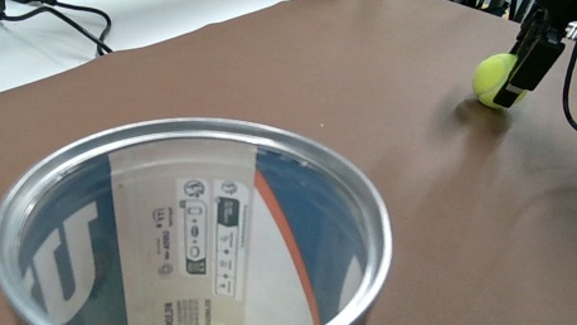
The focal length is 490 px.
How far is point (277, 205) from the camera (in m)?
0.148
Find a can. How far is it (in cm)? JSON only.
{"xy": [192, 266], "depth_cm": 16.6}
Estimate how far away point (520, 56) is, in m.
0.559
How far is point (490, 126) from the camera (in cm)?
59.7
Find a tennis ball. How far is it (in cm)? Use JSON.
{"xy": [490, 74], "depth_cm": 60.7}
